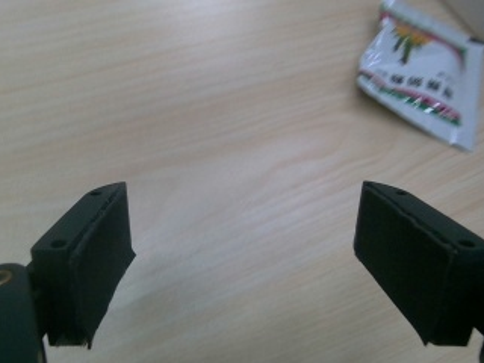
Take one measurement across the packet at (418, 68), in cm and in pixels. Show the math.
Actual span ≈ 6.8 cm
Opposite edges: (370, 44), (477, 98)
Apparent span = √((477 − 370)² + (98 − 44)²) = 120 px
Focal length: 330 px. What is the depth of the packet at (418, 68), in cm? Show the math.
Depth = focal length × actual span / apparent span = 330 × 6.8 / 120 = 18.7 cm
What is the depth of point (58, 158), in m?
0.15
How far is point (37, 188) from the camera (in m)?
0.15
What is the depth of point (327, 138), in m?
0.17
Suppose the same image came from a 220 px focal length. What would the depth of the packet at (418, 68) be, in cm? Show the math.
Depth = focal length × actual span / apparent span = 220 × 6.8 / 120 = 12.5 cm
